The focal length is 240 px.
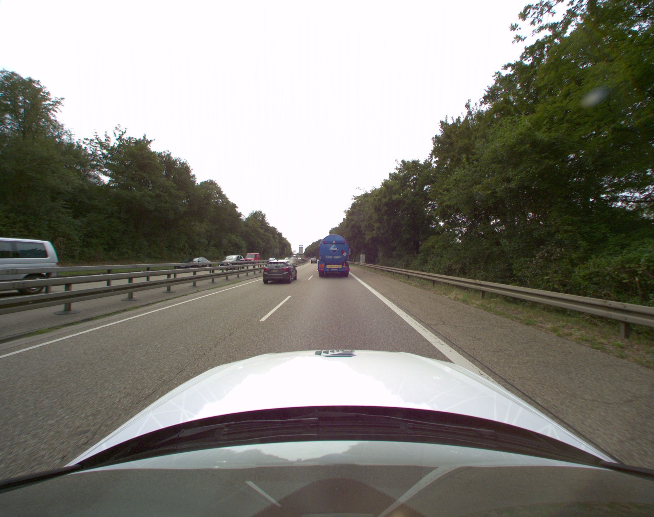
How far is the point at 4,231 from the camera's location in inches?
695

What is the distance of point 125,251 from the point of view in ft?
92.8

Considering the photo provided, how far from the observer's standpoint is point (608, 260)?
7.14m

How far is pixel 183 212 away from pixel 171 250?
6710 mm

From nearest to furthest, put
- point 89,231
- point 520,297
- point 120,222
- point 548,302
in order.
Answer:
point 548,302
point 520,297
point 89,231
point 120,222

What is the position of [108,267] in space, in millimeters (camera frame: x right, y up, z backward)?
(-8549, -391, -9393)

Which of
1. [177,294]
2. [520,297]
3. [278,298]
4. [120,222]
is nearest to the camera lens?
[520,297]

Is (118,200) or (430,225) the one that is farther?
(118,200)

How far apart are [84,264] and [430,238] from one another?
71.6 feet

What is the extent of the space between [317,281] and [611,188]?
14719 mm

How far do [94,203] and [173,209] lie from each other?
7627mm

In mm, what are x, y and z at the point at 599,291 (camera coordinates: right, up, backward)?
(7555, -961, -6911)

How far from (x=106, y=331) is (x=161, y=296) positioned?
16.3 ft

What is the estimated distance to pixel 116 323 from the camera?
5931 millimetres

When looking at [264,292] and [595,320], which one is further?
[264,292]

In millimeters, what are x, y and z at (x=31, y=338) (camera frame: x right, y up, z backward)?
(-5920, -1589, -4823)

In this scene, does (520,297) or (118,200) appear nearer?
(520,297)

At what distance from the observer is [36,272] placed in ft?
23.4

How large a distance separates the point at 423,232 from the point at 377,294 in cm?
1668

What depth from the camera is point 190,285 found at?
13.2 m

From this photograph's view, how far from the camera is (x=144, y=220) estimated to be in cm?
3169

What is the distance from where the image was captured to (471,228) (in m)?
15.3

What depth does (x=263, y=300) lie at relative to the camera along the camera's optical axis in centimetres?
898
